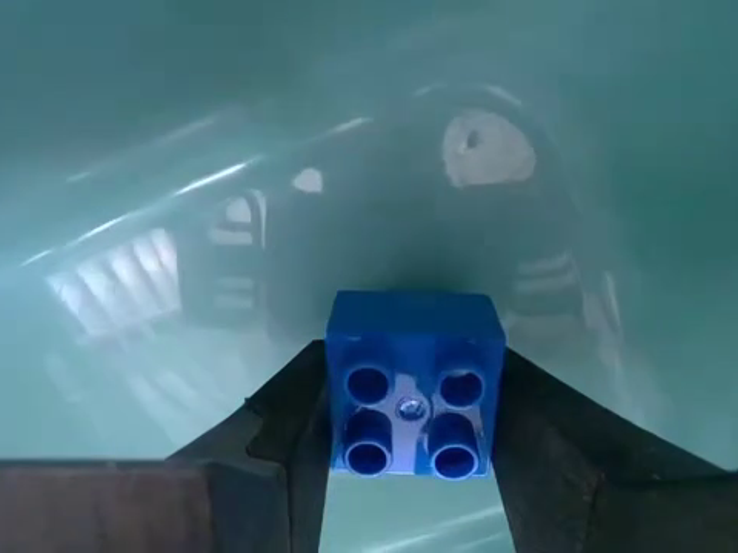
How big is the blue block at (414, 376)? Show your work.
True span: about 3.4 cm
Edge pixels: (413, 473), (416, 292)
Apparent span = sqrt((416 - 413)^2 + (473 - 292)^2) = 181 px
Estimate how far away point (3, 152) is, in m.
0.105
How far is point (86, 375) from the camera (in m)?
0.123
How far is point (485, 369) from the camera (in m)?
0.086
